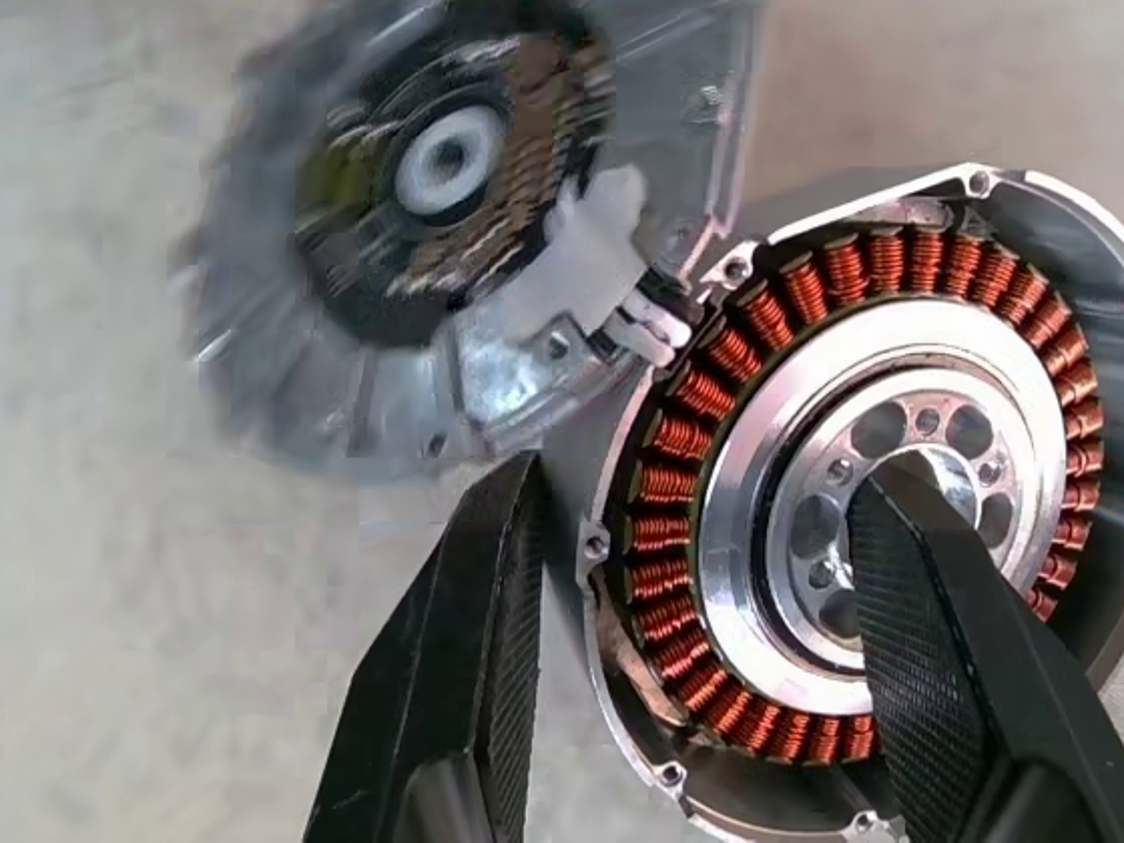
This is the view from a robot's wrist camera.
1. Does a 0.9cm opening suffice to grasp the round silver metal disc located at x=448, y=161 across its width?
Nope.
